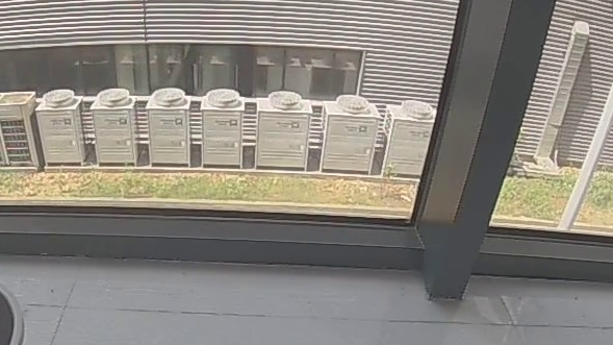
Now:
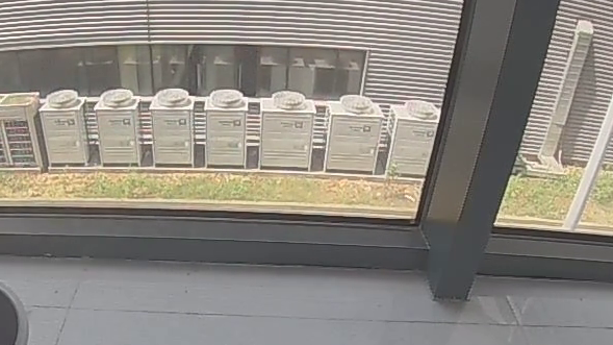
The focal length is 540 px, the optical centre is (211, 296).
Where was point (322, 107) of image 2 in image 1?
[318, 107]
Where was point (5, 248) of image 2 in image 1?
[1, 247]
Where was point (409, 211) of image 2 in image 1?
[405, 210]
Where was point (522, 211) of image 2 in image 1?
[518, 211]
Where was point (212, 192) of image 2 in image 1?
[209, 191]
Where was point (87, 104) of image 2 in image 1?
[84, 104]
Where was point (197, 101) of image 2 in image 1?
[193, 101]
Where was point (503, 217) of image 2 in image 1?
[498, 217]
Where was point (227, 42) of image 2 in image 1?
[223, 42]
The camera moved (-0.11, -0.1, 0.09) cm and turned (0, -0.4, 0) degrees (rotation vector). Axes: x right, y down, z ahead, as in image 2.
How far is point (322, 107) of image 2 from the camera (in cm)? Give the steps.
Match in image 1: (318, 107)
Lens distortion: too large to triangulate
Estimated depth ≈ 89.2 cm
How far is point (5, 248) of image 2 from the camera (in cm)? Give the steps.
Match in image 1: (1, 247)
Lens distortion: too large to triangulate
Estimated depth ≈ 102.7 cm
